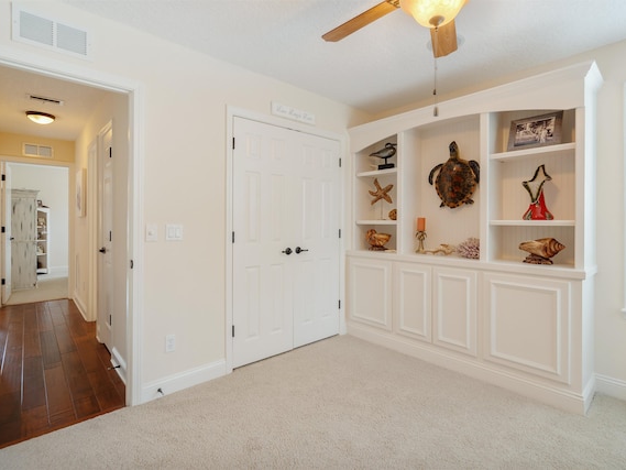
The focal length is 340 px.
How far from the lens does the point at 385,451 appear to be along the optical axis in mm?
1807

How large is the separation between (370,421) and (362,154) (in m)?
2.67

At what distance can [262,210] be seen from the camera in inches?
117

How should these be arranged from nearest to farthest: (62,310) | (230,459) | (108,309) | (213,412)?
(230,459) → (213,412) → (108,309) → (62,310)

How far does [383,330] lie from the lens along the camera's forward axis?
132 inches

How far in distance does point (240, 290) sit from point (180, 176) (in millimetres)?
1032

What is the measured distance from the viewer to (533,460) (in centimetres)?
174

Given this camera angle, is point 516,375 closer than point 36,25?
No

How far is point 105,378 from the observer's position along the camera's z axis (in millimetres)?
2717

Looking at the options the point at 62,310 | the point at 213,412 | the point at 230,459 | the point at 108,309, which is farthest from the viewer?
the point at 62,310

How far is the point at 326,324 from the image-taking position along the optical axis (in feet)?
11.6

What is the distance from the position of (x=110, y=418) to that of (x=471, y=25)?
3394 millimetres

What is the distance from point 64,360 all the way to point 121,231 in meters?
1.36

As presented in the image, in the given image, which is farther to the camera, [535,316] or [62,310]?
[62,310]

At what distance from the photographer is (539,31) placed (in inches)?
87.5

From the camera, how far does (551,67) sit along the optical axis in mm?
2664

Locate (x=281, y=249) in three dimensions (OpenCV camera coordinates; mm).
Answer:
(-297, 133, 3132)

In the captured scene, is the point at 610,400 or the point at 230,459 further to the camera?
the point at 610,400

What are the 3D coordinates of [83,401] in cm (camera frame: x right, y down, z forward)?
(-160, 116, 235)

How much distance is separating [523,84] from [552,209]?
3.22ft

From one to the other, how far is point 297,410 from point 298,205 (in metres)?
1.79

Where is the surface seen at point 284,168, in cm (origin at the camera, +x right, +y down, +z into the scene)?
(-27, -62, 314)

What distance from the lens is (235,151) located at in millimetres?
2787
